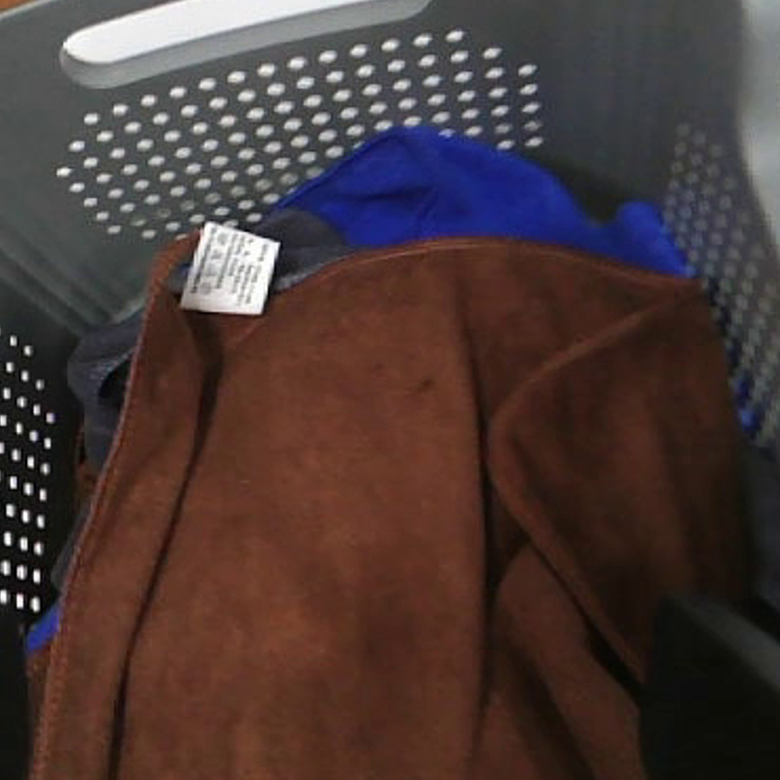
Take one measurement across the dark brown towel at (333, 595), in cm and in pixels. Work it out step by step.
Actual span ~ 18.5 cm
Endpoints: (66, 595), (745, 595)
Span in the image = 745 - 66 = 679 px
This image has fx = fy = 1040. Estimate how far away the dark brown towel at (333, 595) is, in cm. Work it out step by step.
Distance from the camera = focal length * actual span / span in the image = 1040 * 18.5 / 679 = 28.3 cm
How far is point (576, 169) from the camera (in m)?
0.374
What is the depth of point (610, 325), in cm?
30.5
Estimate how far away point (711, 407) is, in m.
0.285
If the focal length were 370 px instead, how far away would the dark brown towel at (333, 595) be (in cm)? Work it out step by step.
Distance from the camera = focal length * actual span / span in the image = 370 * 18.5 / 679 = 10.1 cm
